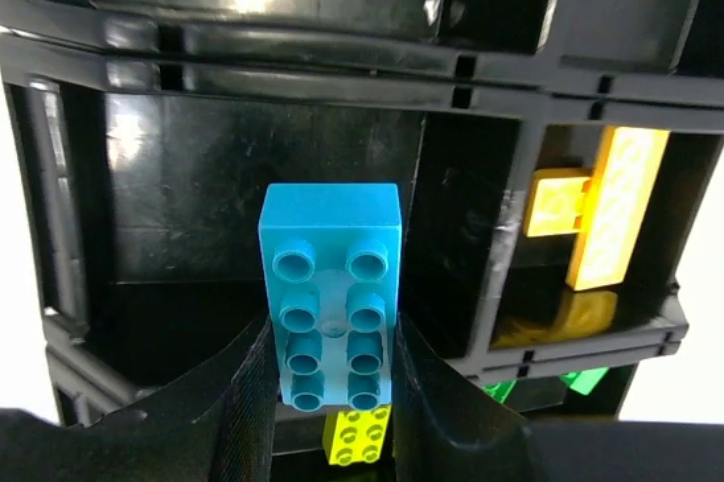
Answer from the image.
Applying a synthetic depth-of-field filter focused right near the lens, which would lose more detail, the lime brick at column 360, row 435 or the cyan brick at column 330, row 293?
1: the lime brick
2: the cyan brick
1: the lime brick
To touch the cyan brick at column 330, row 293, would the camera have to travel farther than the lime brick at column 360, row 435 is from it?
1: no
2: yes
1: no
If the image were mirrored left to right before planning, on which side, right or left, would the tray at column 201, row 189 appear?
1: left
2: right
2: right
